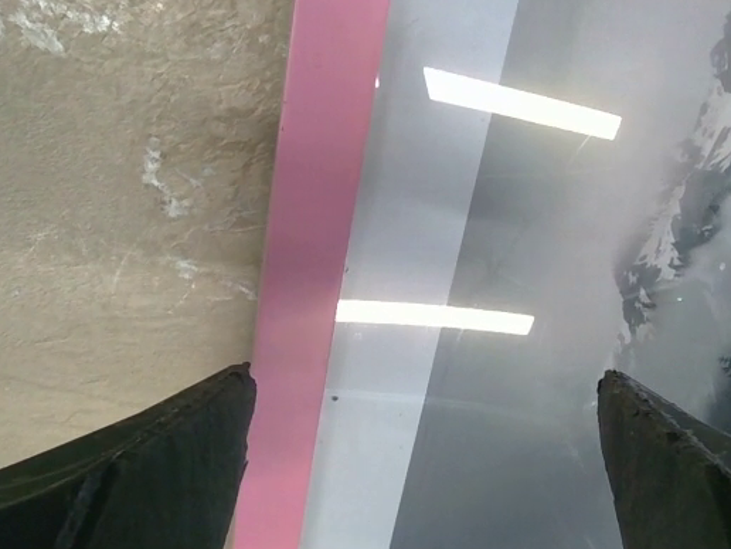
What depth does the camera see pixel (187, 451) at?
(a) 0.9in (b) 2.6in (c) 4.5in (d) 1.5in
(c) 4.5in
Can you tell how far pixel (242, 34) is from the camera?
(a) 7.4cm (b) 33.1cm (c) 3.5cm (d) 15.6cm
(d) 15.6cm
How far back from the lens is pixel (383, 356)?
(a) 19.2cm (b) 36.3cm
(a) 19.2cm
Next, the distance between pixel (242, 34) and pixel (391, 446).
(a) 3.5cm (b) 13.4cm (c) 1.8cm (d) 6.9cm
(b) 13.4cm
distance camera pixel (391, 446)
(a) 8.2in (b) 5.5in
(a) 8.2in
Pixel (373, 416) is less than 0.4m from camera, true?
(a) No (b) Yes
(b) Yes
